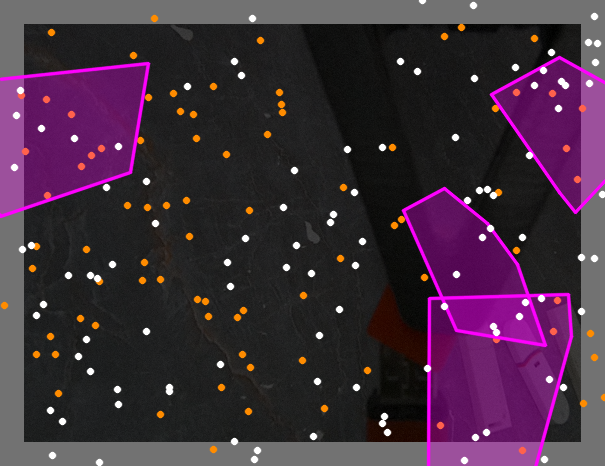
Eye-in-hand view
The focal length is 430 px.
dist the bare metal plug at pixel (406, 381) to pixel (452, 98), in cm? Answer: 25.0 centimetres
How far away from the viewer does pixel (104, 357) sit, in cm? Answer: 18.3 centimetres
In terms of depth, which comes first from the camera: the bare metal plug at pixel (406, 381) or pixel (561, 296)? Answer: the bare metal plug at pixel (406, 381)
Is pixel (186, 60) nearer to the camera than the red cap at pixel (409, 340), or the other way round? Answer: the red cap at pixel (409, 340)
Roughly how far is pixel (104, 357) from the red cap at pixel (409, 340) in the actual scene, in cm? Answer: 13.9 centimetres
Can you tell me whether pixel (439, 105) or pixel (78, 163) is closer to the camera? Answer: pixel (78, 163)
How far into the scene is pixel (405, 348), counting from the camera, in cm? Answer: 8.2 centimetres
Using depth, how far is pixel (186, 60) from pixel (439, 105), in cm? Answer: 15.6 centimetres
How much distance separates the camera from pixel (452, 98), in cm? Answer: 29.0 centimetres
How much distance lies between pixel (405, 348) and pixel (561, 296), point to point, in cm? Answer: 23.3 centimetres
